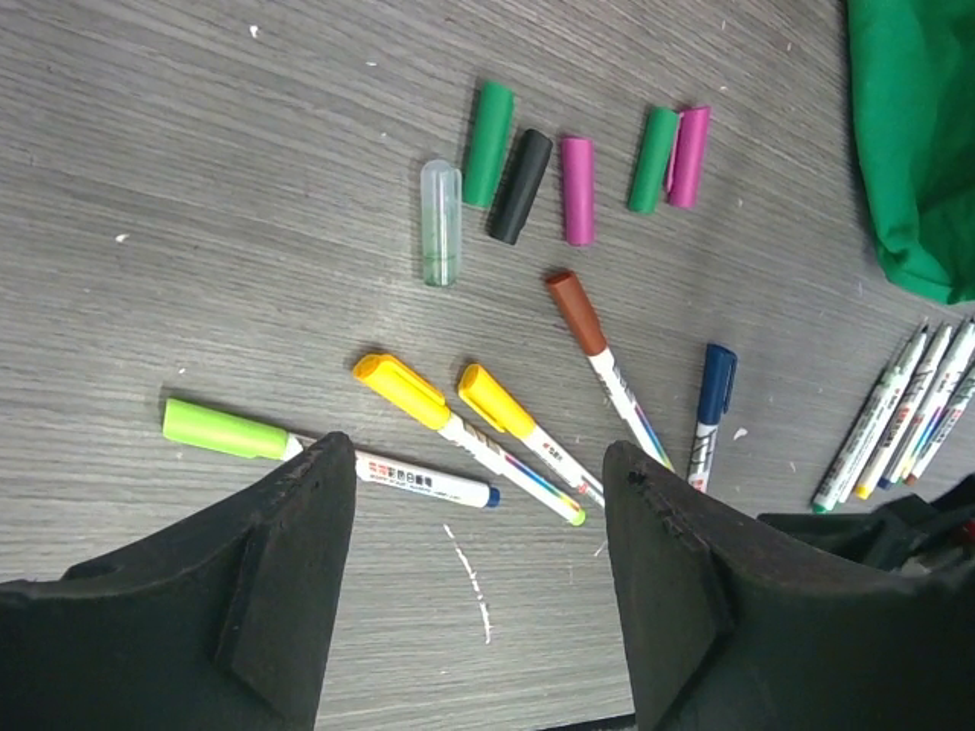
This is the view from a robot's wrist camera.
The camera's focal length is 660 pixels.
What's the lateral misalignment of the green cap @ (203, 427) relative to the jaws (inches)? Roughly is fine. Estimate: 4 in to the left.
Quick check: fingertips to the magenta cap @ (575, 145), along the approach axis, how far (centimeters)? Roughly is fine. 14 cm along the approach axis.
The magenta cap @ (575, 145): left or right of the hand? The magenta cap @ (575, 145)? right.
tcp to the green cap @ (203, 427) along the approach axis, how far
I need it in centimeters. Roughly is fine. Around 4 cm forward.
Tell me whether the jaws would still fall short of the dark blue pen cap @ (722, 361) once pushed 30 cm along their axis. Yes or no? no
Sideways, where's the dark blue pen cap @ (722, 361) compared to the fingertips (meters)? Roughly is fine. About 0.12 m to the right, I think.
